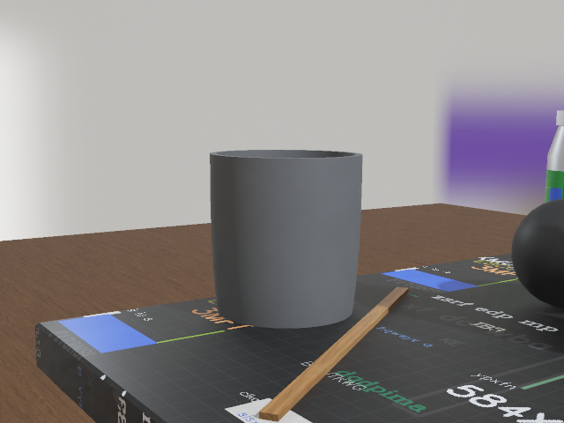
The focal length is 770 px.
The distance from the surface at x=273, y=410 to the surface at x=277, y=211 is 0.15 m.
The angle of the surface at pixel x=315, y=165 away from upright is 0°.
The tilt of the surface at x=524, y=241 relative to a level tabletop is 76°.
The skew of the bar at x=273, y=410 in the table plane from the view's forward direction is 22°.
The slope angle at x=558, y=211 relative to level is 35°.
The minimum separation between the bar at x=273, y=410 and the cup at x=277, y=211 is 0.01 m.
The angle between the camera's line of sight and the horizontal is 8°.
